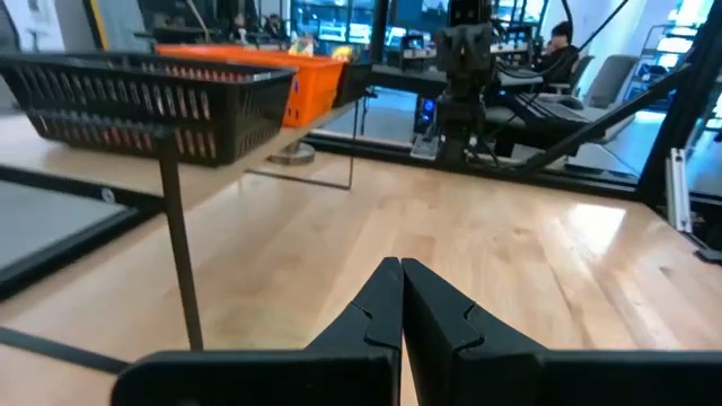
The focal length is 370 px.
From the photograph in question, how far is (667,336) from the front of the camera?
1.138 ft

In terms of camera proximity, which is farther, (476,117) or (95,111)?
(476,117)

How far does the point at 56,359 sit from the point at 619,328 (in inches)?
18.91

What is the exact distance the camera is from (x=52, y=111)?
8.60 inches

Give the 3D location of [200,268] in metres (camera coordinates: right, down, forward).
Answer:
(-0.169, 0.064, 0.376)

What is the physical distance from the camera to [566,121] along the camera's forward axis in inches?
33.10

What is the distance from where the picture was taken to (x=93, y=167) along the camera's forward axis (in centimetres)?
21.1

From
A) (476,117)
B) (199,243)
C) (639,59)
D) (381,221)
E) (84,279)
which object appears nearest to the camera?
(84,279)

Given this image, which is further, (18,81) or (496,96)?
(496,96)

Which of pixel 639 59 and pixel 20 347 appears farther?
pixel 639 59

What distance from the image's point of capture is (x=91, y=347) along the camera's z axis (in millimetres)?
275

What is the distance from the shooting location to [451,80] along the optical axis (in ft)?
2.12

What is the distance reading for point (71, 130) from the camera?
0.23 metres

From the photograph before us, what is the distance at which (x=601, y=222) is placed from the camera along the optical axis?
580 mm

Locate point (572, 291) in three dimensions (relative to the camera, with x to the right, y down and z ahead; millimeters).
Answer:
(231, 94, 401)

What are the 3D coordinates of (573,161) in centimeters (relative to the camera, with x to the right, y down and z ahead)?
(49.1, -10.5, 84.9)

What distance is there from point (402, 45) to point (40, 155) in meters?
0.45

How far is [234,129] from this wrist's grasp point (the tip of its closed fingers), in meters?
0.15

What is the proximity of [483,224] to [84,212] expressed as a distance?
0.52 meters

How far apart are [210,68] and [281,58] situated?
0.364ft

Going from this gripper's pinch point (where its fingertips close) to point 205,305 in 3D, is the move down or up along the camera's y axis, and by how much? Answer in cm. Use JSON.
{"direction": "down", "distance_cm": 7.0}

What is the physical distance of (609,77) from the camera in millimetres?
2802

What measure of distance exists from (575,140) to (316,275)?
1.937ft

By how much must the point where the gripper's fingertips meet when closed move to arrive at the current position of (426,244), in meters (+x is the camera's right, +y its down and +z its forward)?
(0.070, 0.029, 0.358)

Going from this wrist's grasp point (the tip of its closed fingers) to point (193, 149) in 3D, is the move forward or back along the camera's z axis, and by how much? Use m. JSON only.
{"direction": "forward", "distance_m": 0.110}

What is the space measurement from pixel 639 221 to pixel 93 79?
0.73 metres

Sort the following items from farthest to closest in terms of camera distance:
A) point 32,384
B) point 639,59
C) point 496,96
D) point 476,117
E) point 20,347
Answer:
point 639,59, point 496,96, point 476,117, point 20,347, point 32,384
